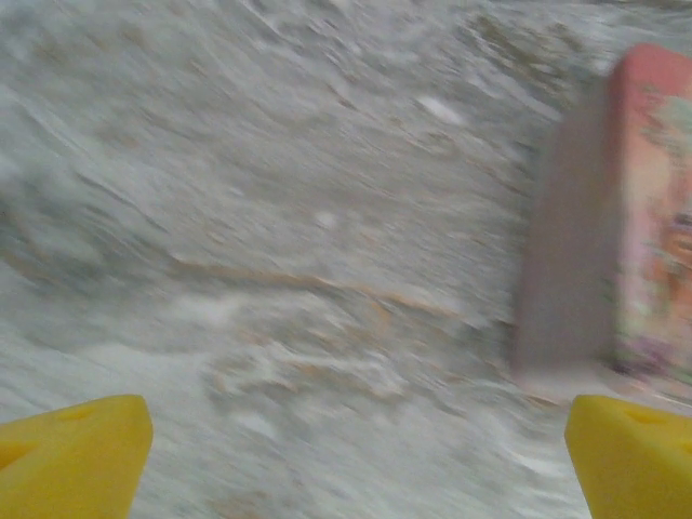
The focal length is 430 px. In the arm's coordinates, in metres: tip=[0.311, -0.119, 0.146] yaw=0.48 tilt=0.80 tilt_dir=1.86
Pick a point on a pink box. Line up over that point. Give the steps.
Pink box: pixel (603, 300)
Where the gripper would land: (308, 413)
Gap right in the image ≈ 0.116 m
Gap up in the image ≈ 0.045 m
Image right, in the arm's axes = (cos(yaw), sin(yaw)) = (cos(0.48), sin(0.48)) = (0.887, 0.462)
Image up, in the arm's axes = (-sin(yaw), cos(yaw)) = (-0.462, 0.887)
Move = gap right × image right + gap up × image up = 0.116 × (0.887, 0.462) + 0.045 × (-0.462, 0.887) = (0.082, 0.094) m
New position = tip + move = (0.311, -0.119) + (0.082, 0.094) = (0.393, -0.025) m
Distance to move = √(0.082² + 0.094²) = 0.125 m
Already lined up (within 0.02 m)? 0.125 ≥ 0.02, so no
